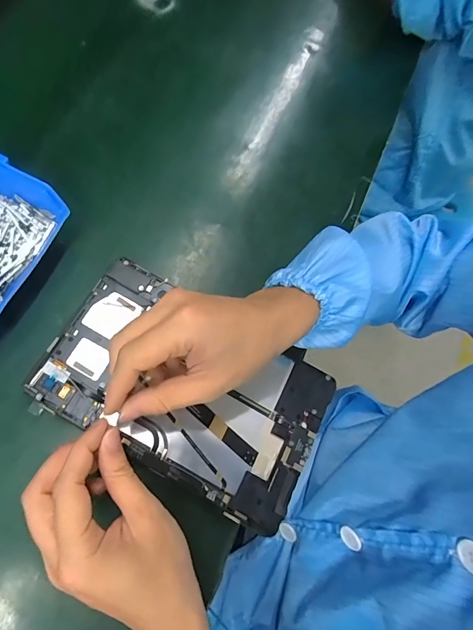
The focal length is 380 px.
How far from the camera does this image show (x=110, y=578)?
0.20m

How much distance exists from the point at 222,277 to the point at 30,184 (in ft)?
0.66

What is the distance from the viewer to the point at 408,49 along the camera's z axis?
609mm

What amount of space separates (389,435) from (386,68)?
0.55m

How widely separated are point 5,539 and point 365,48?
0.77m

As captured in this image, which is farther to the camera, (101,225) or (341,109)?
(101,225)

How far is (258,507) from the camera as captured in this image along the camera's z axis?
313 mm

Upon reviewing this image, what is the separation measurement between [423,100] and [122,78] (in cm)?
49.7

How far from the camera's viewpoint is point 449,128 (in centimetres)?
71.7

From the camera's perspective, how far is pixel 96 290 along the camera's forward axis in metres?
0.34

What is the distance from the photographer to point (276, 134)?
48.6cm

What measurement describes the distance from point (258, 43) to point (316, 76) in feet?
0.30

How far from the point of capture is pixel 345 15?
61.8 centimetres

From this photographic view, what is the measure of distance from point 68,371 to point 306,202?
33.6 centimetres

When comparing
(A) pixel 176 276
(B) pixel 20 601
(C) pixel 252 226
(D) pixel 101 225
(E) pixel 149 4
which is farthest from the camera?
(D) pixel 101 225

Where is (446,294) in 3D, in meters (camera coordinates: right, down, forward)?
(0.176, -0.016, 0.350)

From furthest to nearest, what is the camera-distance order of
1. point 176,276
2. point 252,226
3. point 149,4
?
1. point 149,4
2. point 252,226
3. point 176,276

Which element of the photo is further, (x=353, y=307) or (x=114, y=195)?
(x=114, y=195)

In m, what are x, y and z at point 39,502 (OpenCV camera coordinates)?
(-0.123, 0.116, 0.215)

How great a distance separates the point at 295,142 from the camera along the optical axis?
487 millimetres

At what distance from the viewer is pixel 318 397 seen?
0.36m

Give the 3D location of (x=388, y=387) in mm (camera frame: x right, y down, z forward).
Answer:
(407, 207, 1098)

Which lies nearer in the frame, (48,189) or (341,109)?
(48,189)
